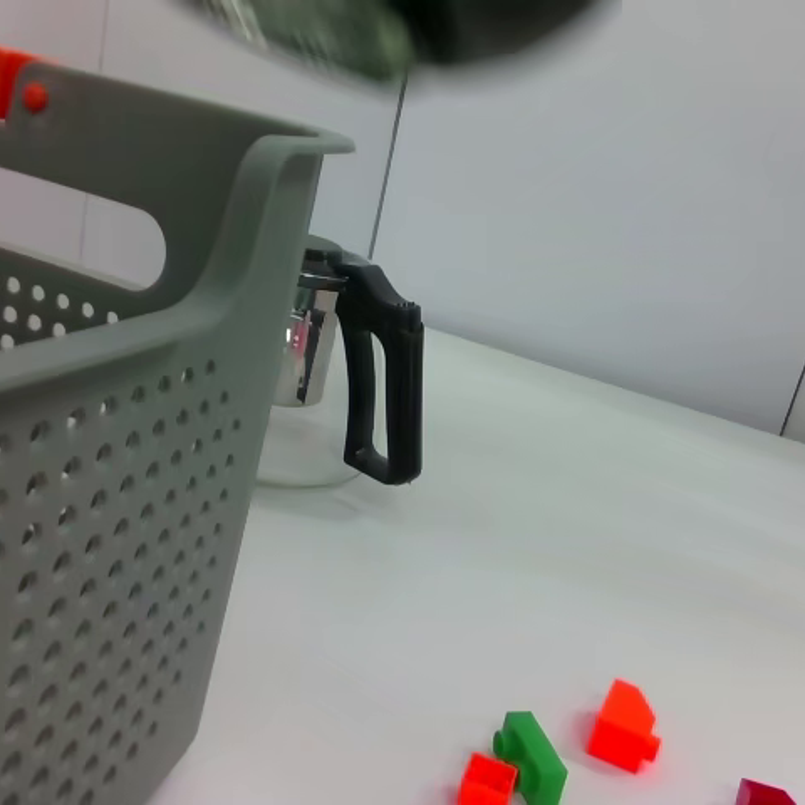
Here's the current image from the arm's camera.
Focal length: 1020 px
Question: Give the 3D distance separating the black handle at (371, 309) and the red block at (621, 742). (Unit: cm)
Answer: 22.6cm

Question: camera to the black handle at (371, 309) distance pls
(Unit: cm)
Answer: 48.9cm

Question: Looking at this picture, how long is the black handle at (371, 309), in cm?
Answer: 10.7cm

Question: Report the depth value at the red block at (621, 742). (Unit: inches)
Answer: 14.3in

